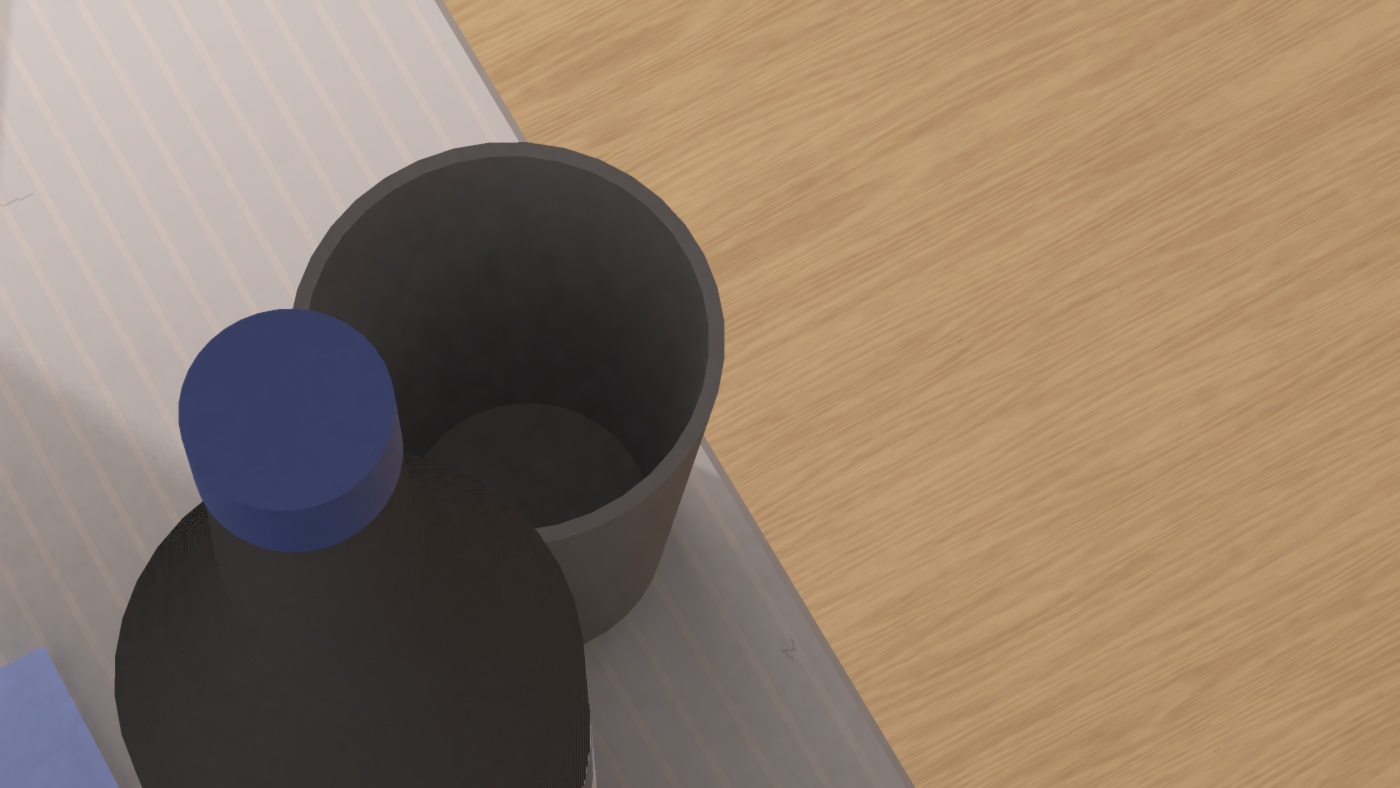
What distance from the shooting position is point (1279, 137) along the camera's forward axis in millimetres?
1994

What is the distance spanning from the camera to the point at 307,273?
33.67 inches

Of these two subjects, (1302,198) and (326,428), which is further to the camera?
(1302,198)

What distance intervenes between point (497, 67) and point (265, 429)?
1387 millimetres

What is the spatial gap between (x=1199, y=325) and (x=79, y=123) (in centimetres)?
104.4

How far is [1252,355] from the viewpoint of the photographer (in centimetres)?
195.7

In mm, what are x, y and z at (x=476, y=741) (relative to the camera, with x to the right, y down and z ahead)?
(-35, 54, 711)

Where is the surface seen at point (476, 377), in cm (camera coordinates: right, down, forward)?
(-4.6, -0.3, 93.6)

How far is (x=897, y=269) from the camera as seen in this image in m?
1.97

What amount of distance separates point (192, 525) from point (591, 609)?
18.9 cm

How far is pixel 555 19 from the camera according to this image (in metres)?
2.02

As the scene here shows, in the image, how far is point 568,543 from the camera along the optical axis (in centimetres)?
84.1

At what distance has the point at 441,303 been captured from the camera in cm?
90.5

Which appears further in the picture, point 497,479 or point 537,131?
point 537,131

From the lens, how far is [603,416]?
37.16 inches

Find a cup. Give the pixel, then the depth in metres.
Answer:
(539, 344), 0.927 metres

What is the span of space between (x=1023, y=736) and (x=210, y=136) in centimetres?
96.9

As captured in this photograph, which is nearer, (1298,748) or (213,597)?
(213,597)
